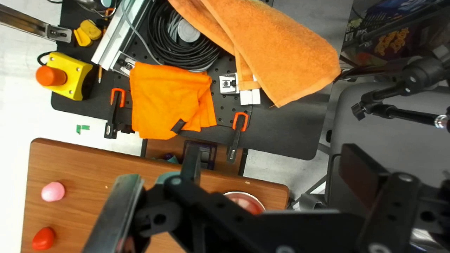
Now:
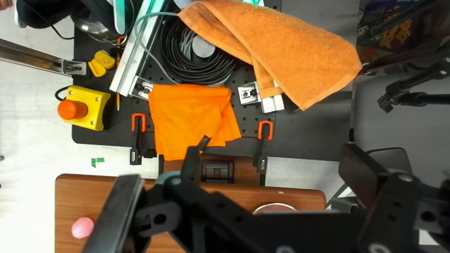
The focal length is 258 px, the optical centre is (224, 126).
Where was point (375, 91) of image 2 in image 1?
[356, 97]
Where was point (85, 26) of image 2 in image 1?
out of view
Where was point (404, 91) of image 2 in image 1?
[377, 102]
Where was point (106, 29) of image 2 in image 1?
[93, 0]
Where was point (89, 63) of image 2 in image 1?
[74, 31]
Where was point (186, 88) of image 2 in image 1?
[167, 70]
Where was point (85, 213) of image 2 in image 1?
[57, 178]
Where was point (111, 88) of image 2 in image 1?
[93, 59]
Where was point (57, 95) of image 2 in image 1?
[40, 59]
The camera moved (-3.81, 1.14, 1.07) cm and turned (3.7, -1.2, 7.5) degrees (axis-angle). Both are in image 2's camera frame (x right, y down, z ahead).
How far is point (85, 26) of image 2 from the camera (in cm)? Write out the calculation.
Match in image 1: out of view, so can't triangulate
Depth by eye ~ 51.3 cm
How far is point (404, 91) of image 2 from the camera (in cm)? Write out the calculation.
Match in image 1: (377, 102)
Lens distortion: small
Corrected for the turn = (377, 102) rotated by (-3.7, 1.2, -7.5) degrees = (380, 98)
Disparity in x = 380 - 404 = -24 px
Pixels from centre = 380 - 224 = 156 px
Depth = (focal length * move right - pixels from centre * move ahead) / disparity = (258 * (-3.81) - 156 * 1.07) / (-24) = (-982.98 - 166.92) / (-24) = -1149.9 / (-24) = 47.9 cm
